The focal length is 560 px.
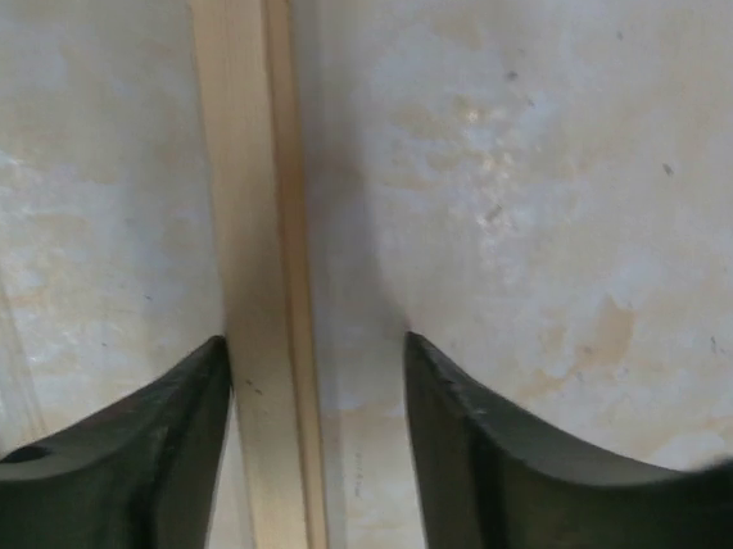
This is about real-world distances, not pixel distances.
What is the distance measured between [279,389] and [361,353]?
2.5cm

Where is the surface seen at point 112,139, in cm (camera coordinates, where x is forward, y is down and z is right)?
(12.9, -3.3, -6.1)

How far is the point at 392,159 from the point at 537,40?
0.043 meters

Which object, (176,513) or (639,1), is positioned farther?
(639,1)

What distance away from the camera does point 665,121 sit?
0.141 meters

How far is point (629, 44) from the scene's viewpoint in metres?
0.134

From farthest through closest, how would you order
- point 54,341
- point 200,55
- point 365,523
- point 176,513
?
point 365,523, point 54,341, point 200,55, point 176,513

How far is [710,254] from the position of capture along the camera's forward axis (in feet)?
0.505

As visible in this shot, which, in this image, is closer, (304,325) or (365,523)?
(304,325)

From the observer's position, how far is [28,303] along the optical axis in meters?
0.141

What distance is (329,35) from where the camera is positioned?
12.7cm

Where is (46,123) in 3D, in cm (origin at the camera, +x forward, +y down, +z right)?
(12.7, -3.6, -7.6)

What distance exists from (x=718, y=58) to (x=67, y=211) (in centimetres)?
16.4

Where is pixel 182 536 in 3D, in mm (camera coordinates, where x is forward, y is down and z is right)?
(104, 50, -35)

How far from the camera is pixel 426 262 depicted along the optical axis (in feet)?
0.483

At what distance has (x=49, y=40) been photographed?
0.121 m

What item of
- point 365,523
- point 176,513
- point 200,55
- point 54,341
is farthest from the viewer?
point 365,523

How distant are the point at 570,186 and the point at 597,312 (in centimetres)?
3.7

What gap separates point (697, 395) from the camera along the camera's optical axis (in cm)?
16.9

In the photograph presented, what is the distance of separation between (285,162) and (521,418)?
7.8 centimetres

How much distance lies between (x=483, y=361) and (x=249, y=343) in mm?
65

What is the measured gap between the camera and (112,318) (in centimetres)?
14.4

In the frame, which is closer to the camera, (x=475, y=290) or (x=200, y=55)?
(x=200, y=55)
